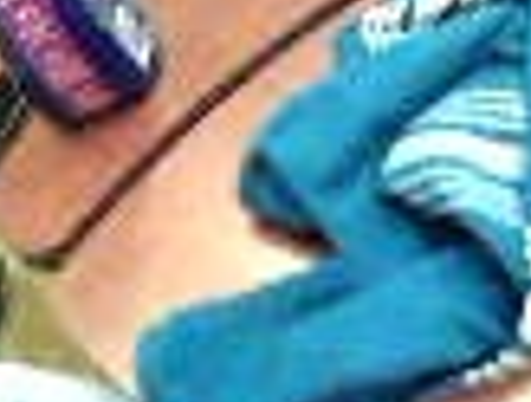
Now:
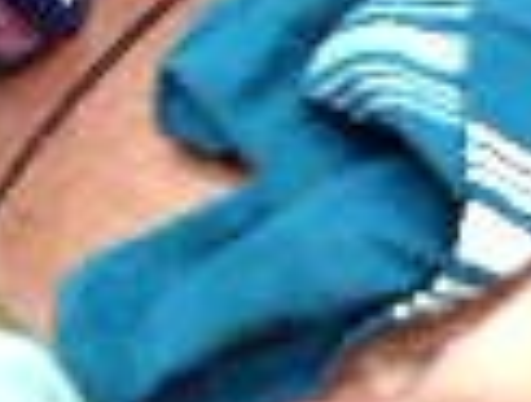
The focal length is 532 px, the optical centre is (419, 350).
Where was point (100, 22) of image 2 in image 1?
[169, 90]
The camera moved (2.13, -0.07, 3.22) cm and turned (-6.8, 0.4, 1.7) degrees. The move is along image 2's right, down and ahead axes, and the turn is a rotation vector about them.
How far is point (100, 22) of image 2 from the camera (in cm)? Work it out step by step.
Same point in image 1: (169, 90)
Lens distortion: too large to triangulate
Depth by eye ~ 22.8 cm
